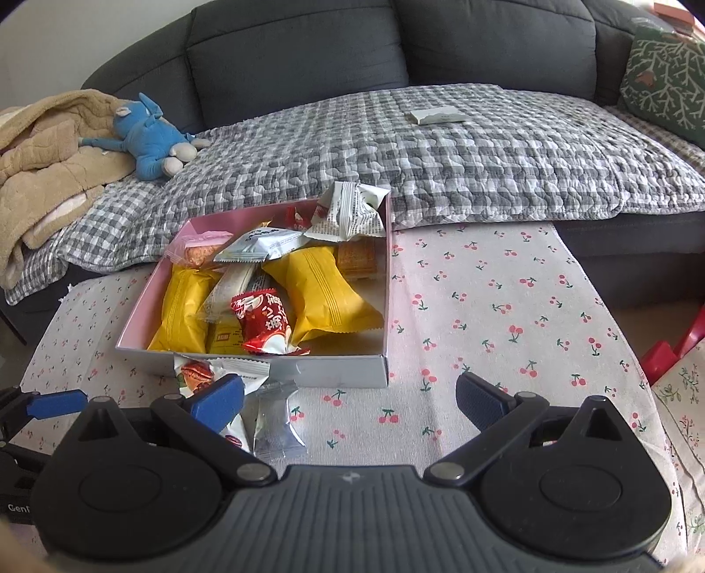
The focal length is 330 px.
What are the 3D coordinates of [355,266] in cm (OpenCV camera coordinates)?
(0.5, -3.1, 29.8)

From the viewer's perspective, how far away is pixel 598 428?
66 millimetres

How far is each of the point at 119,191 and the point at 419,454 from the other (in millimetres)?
745

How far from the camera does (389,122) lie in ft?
1.44

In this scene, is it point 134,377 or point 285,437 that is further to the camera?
point 134,377

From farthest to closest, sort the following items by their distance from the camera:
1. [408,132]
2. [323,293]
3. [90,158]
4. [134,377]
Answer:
1. [90,158]
2. [408,132]
3. [134,377]
4. [323,293]

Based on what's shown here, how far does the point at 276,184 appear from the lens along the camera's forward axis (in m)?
0.39

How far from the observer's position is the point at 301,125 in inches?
22.58

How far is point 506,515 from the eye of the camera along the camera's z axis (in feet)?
0.13

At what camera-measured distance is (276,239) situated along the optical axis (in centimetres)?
28.0

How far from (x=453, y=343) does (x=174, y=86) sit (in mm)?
966

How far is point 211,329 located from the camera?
280 millimetres

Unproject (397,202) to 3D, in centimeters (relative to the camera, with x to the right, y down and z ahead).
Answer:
(5.3, -10.8, 35.2)

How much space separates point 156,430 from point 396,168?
1.167 feet

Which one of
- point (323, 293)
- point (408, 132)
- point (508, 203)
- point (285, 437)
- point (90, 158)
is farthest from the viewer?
point (90, 158)

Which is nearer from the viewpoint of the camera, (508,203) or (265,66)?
(508,203)

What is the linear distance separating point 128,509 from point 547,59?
997 millimetres

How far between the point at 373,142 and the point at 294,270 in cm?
22.7

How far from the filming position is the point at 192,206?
1.354ft

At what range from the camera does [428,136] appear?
0.37m

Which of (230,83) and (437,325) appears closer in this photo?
(437,325)

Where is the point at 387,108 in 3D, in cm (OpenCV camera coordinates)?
(7.1, -35.2, 52.8)

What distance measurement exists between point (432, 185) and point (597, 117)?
514 mm
